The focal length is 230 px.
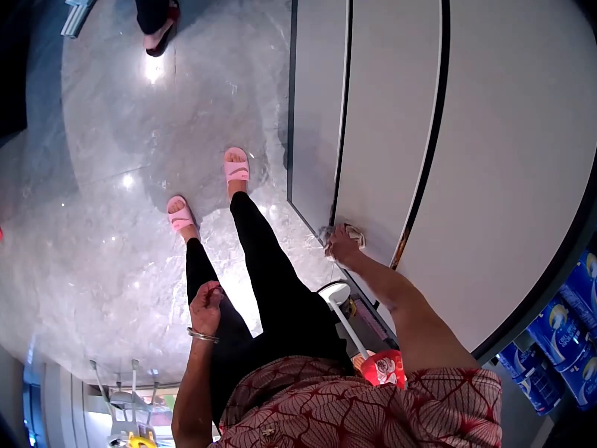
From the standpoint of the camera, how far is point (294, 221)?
115.9 cm

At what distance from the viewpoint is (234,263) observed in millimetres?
1108

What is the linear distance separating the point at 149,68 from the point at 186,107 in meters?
0.210

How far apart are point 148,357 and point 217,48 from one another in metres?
1.952

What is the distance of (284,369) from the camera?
0.336m

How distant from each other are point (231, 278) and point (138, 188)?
658 mm

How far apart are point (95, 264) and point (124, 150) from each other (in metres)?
0.569

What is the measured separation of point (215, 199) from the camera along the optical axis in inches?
35.42

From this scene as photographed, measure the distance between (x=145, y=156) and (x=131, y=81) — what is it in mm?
287

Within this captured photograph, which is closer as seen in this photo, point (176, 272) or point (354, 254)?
point (354, 254)

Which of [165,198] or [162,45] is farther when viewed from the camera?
[165,198]

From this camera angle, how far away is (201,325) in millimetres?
356

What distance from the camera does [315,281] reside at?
1.461m

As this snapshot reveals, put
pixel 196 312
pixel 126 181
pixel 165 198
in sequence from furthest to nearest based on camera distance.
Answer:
pixel 165 198
pixel 126 181
pixel 196 312

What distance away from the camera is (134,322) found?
3.390 feet

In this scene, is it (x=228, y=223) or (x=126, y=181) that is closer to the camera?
(x=126, y=181)

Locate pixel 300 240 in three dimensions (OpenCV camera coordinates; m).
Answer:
(0.008, 0.087, 1.212)

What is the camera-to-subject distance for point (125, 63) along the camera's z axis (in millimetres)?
438

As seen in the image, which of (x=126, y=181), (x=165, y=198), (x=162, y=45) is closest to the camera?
(x=162, y=45)

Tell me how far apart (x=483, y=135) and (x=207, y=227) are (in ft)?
7.607

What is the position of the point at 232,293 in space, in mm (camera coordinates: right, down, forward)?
(-365, 386, 1201)

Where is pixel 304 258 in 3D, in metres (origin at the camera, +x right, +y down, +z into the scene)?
(0.032, 0.194, 1.283)

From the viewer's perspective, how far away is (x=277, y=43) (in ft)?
2.070
